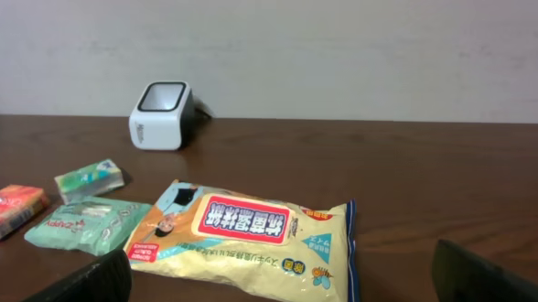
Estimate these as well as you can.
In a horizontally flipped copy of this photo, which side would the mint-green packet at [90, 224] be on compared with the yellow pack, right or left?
Right.
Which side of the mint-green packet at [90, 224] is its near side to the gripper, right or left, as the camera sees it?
Right.
